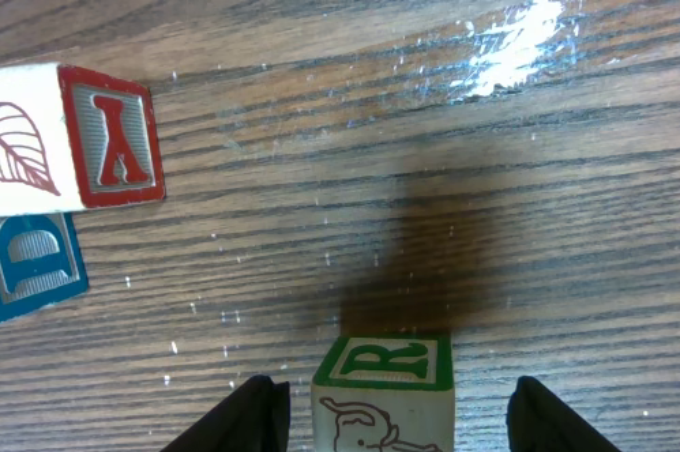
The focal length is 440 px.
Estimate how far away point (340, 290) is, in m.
0.117
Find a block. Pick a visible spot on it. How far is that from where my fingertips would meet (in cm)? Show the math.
Where the fingertips would meet: at (378, 403), depth ≈ 9.5 cm
Block: at (383, 381), depth ≈ 9.0 cm
Forward = object depth - fingertip depth = 9.0 - 9.5 = -0.5 cm
Right of the fingertips ≈ 0.1 cm
Down from the fingertips ≈ -0.6 cm
Distance = √(forward² + right² + down²) = √((-0.5)² + 0.1² + (-0.6)²) = 0.8 cm
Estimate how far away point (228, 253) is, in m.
0.119
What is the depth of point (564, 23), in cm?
10.0
